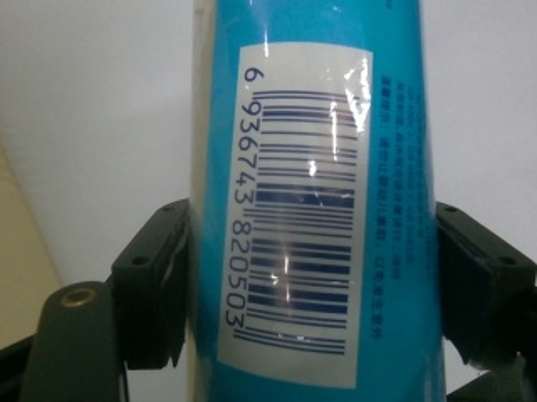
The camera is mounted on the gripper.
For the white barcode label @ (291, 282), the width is 1in.
